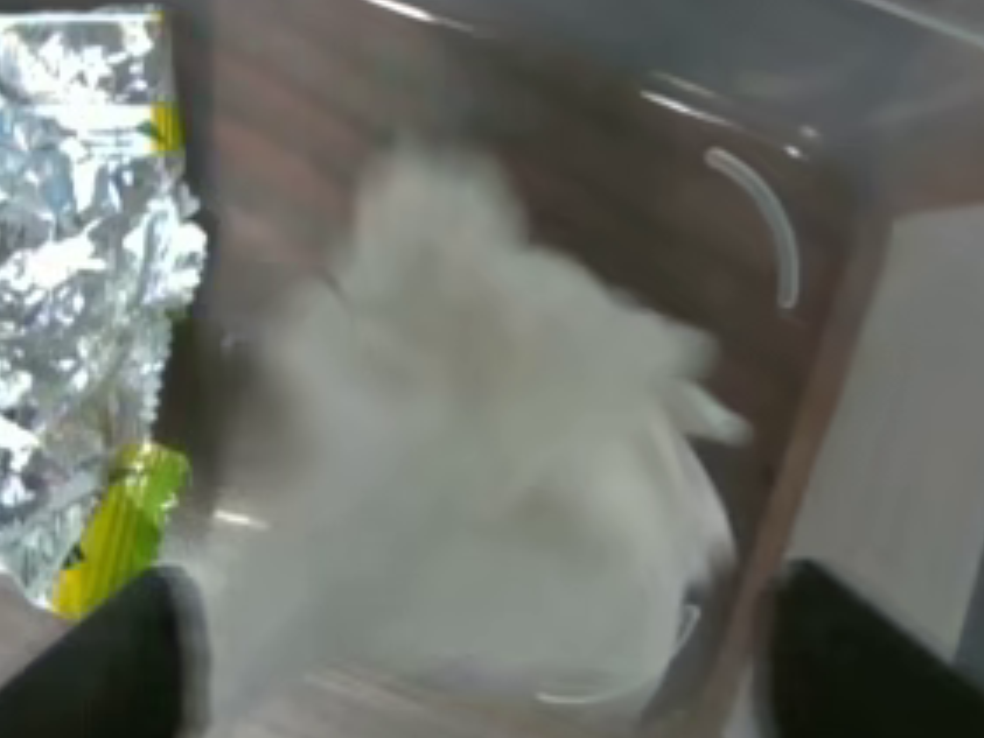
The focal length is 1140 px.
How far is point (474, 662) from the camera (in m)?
0.195
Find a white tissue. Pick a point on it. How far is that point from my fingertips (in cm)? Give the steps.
Where the fingertips would meet: at (468, 625), depth ≈ 9.5 cm
White tissue: at (484, 554), depth ≈ 19.7 cm
Forward = object depth − fingertip depth = 19.7 − 9.5 = 10.2 cm
Right of the fingertips ≈ 0.2 cm
Down from the fingertips ≈ 2.4 cm
Straight-line distance = √(forward² + right² + down²) = √(10.2² + 0.2² + 2.4²) = 10.5 cm
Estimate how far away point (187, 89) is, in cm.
20.1
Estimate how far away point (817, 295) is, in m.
0.204
